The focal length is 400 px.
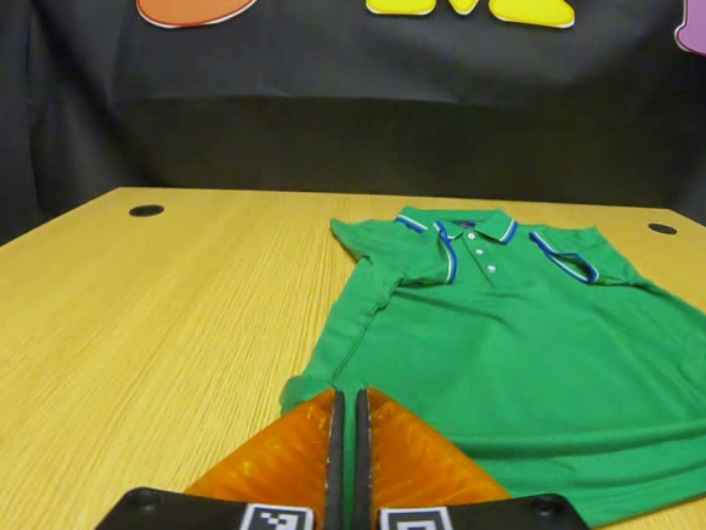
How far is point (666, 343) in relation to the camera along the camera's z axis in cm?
23.7

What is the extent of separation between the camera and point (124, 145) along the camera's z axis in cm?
60.3

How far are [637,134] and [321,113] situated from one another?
0.571 meters

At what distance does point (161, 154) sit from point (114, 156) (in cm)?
11.0

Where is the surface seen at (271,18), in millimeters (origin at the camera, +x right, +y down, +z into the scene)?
(-134, -449, 503)

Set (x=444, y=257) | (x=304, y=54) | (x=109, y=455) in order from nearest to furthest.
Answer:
(x=109, y=455)
(x=444, y=257)
(x=304, y=54)

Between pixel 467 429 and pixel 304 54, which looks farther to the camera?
pixel 304 54

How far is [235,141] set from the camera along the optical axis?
1.944ft

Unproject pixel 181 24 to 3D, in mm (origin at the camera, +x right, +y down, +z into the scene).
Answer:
(-300, -465, 505)

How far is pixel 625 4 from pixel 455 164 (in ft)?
1.716

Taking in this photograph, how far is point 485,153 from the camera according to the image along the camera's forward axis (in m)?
0.577

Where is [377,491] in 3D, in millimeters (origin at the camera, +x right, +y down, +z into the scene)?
(6, 63, 80)

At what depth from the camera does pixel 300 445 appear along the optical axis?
0.100 metres

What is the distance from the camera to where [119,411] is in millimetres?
187

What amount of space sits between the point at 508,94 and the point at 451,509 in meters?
0.633

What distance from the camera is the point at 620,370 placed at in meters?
0.222

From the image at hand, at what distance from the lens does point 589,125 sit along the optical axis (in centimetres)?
54.1

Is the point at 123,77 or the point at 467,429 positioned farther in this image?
the point at 123,77

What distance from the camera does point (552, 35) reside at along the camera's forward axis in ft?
1.571

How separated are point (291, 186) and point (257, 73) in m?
0.223

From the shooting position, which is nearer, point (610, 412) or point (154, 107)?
point (610, 412)

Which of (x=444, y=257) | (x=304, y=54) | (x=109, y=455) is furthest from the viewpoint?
(x=304, y=54)
